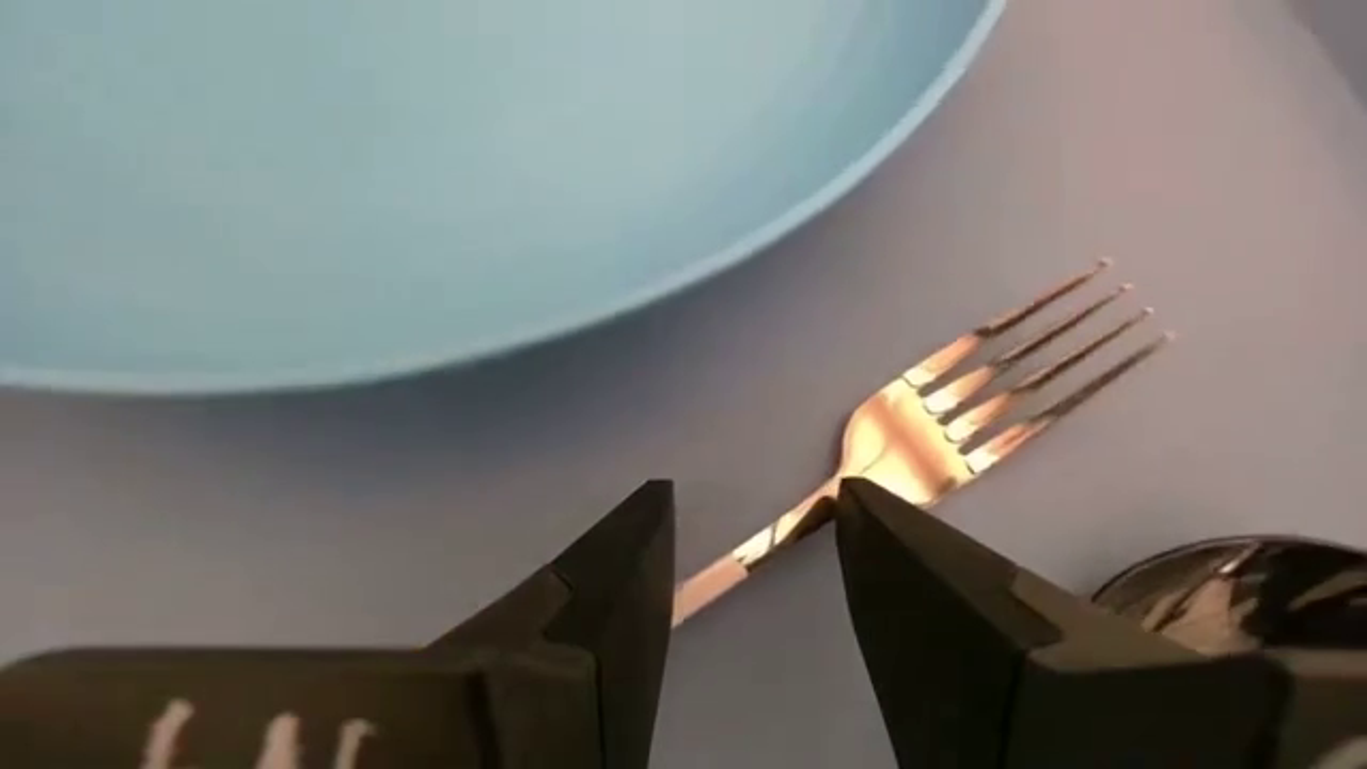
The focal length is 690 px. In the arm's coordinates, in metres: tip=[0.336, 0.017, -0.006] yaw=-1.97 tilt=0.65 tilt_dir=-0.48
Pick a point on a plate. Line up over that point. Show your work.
Plate: at (349, 191)
Spot straight below the gripper: (752, 506)
Offset right in the picture ≈ -0.068 m
Offset up in the picture ≈ 0.051 m
Picture right, in the arm's axes = (cos(yaw), sin(yaw)) = (cos(-1.97), sin(-1.97)) = (-0.389, -0.921)
Picture up, in the arm's axes = (-sin(yaw), cos(yaw)) = (0.921, -0.389)
Move = offset right × picture right + offset up × picture up = -0.068 × (-0.389, -0.921) + 0.051 × (0.921, -0.389) = (0.073, 0.043) m
Target = tip + move = (0.336, 0.017) + (0.073, 0.043) = (0.409, 0.060) m
Length of the move = √(0.073² + 0.043²) = 0.085 m
Lined up to begin with (within 0.02 m)? 0.085 ≥ 0.02, so no
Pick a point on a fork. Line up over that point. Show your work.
Fork: at (913, 447)
Spot straight below the gripper: (752, 506)
Offset right in the picture ≈ 0.027 m
Offset up in the picture ≈ 0.010 m
Picture right, in the arm's axes = (cos(yaw), sin(yaw)) = (cos(-1.97), sin(-1.97)) = (-0.389, -0.921)
Picture up, in the arm's axes = (-sin(yaw), cos(yaw)) = (0.921, -0.389)
Move = offset right × picture right + offset up × picture up = 0.027 × (-0.389, -0.921) + 0.010 × (0.921, -0.389) = (-0.001, -0.029) m
Target = tip + move = (0.336, 0.017) + (-0.001, -0.029) = (0.335, -0.012) m
Length of the move = √((-0.001)² + (-0.029)²) = 0.029 m
Lined up to begin with (within 0.02 m)? 0.029 ≥ 0.02, so no
